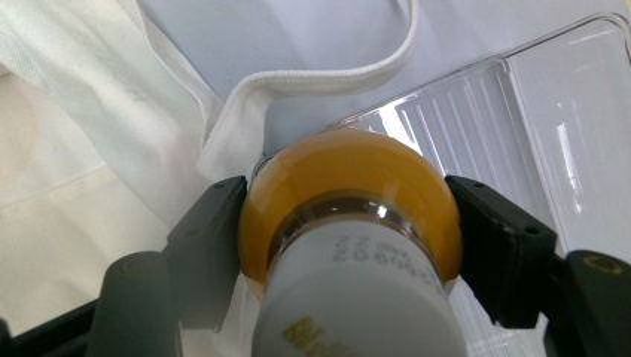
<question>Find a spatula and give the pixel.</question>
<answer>I don't see any spatula in this image.</answer>
